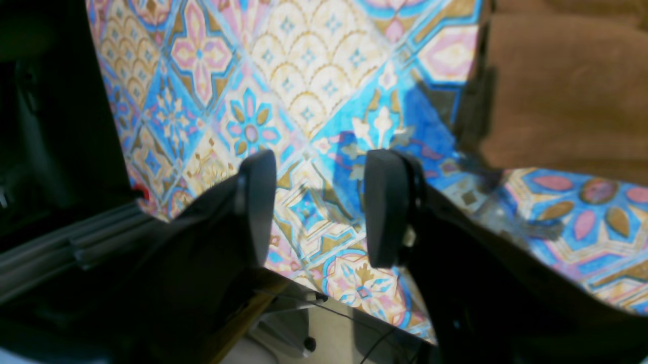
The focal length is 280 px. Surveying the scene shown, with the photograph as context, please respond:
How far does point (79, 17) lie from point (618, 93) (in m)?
0.54

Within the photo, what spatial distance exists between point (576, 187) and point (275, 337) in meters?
1.82

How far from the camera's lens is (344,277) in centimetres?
25.8

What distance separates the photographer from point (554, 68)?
12.4 centimetres

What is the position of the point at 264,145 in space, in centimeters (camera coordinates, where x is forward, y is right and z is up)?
(25.5, -6.0, 3.7)

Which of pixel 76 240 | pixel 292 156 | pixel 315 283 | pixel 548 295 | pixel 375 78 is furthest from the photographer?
pixel 76 240

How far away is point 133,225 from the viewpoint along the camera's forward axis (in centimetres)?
48.6

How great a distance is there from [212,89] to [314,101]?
11.7 centimetres

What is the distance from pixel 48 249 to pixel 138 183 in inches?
6.67

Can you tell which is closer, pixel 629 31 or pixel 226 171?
pixel 629 31

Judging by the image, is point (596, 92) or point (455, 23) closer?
point (596, 92)

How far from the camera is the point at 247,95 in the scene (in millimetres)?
247

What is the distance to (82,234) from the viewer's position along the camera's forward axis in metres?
0.43

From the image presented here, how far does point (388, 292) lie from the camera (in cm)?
23.7

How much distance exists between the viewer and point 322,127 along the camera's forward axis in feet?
0.72

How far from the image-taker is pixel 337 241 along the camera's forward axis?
248 millimetres

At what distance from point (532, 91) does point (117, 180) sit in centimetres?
53.3

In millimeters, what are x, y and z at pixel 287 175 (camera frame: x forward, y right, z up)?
(254, -38, 9)

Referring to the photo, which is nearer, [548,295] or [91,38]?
[548,295]

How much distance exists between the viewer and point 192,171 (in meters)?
0.33

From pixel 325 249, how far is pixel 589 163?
0.20 metres

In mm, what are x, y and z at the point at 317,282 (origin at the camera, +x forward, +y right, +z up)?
(278, -12, -99)

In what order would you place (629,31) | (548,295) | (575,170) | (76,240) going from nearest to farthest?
1. (548,295)
2. (629,31)
3. (575,170)
4. (76,240)
